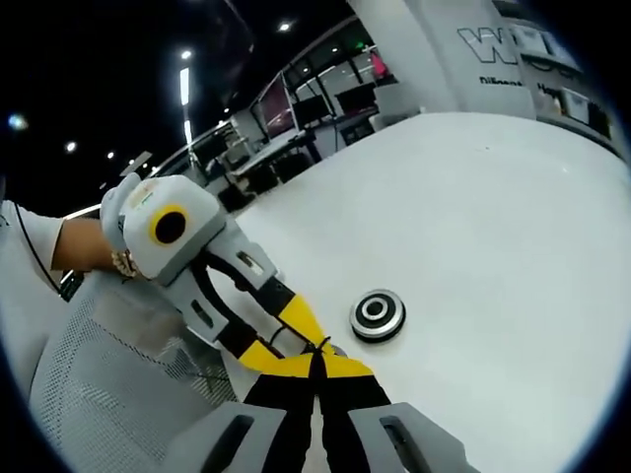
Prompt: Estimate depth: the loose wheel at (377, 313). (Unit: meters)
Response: 0.142

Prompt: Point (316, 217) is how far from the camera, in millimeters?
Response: 333

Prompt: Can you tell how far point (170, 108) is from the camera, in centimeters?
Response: 231.0

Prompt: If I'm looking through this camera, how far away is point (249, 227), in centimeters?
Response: 43.8

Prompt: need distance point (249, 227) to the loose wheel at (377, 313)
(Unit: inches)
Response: 14.4

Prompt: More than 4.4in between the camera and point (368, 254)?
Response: yes

